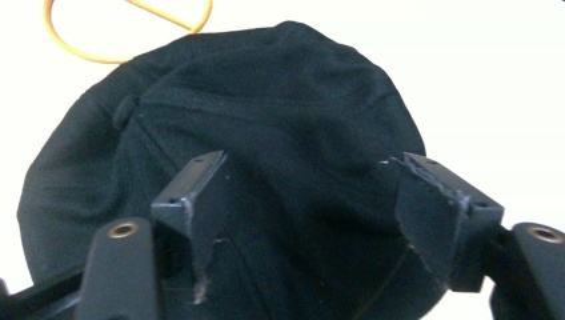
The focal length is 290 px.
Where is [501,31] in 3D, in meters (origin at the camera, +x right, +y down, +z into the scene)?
(0.242, -0.142, 0.315)

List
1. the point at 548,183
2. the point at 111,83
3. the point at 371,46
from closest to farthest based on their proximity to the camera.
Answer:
the point at 111,83, the point at 548,183, the point at 371,46

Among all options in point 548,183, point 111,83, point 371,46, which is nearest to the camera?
point 111,83

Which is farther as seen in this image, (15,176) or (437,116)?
(437,116)

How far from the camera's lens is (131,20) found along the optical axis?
11.29 inches

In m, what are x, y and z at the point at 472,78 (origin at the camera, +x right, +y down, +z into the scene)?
(0.189, -0.082, 0.284)

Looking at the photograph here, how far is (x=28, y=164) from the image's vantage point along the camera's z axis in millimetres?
219

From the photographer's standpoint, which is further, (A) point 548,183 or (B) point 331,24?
(B) point 331,24

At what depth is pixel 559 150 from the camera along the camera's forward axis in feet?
0.83

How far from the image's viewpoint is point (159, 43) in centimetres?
27.7

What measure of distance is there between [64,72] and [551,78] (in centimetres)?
46.7

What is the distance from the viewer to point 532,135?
0.848ft

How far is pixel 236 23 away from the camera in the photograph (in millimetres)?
294

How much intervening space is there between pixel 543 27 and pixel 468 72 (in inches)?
4.97

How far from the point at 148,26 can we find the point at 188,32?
4.0 cm

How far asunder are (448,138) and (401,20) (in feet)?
0.48

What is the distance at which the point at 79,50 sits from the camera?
0.27 meters

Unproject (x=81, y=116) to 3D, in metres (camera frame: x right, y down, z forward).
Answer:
(-0.127, -0.028, 0.183)

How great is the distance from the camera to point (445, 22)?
31.6 centimetres

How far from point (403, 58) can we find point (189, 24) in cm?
21.6

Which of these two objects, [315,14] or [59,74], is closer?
[59,74]

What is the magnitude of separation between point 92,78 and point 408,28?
316mm

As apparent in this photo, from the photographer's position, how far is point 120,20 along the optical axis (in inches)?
11.25
